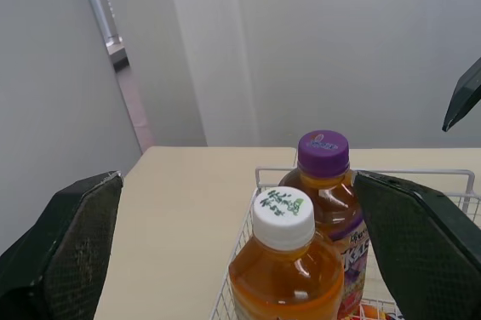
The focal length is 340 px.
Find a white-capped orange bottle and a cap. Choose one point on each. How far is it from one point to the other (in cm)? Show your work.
White-capped orange bottle: at (287, 271), depth: about 16.5 cm
Cap: at (283, 217), depth: about 16.1 cm
Gap in the image plane: about 2.8 cm
Depth gap = 16.5 - 16.1 = 0.4 cm
Total distance = sqrt(gap in the image plane^2 + depth gap^2) = sqrt(2.8^2 + 0.4^2) = 2.8 cm
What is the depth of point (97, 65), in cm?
80.8
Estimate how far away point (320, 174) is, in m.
0.18
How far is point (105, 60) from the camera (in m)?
0.83
